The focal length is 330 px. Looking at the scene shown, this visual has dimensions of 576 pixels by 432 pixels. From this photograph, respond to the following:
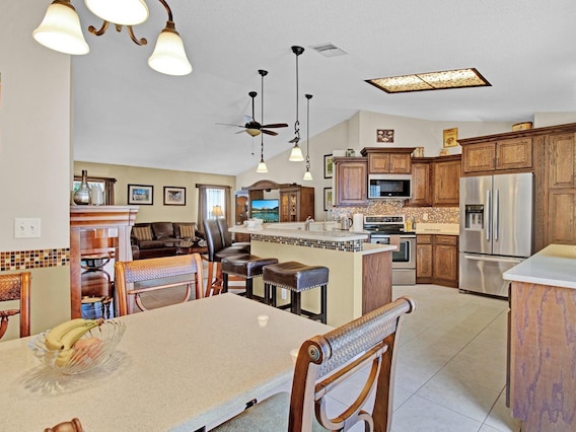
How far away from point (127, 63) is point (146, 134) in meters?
2.59

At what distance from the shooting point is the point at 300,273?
9.25ft

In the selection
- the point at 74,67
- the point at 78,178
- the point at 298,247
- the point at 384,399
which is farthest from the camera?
the point at 78,178

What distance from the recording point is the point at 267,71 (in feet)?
14.9

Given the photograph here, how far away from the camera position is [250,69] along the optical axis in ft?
14.9

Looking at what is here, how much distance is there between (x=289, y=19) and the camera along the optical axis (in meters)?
3.04

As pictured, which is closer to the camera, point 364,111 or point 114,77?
point 114,77

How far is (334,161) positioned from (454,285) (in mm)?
2990

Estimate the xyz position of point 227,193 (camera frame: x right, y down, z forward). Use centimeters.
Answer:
(-194, -74, 1082)

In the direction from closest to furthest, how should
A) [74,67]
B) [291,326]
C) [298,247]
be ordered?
[291,326]
[298,247]
[74,67]

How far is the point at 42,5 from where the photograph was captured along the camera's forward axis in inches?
79.5

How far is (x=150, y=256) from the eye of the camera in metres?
8.53

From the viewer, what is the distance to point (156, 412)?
2.49ft

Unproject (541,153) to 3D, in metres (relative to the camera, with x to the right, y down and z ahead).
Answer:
(3.34, -0.82, 4.23)

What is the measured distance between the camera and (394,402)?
2169mm

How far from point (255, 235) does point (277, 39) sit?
2319 millimetres

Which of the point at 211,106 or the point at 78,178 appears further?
the point at 78,178

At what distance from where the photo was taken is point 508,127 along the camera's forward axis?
17.6ft

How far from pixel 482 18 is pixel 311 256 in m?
2.58

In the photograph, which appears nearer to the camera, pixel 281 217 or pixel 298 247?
pixel 298 247

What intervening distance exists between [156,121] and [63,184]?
4820mm

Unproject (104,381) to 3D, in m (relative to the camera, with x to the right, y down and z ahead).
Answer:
(-0.48, 0.44, 0.90)

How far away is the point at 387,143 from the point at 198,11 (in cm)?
418
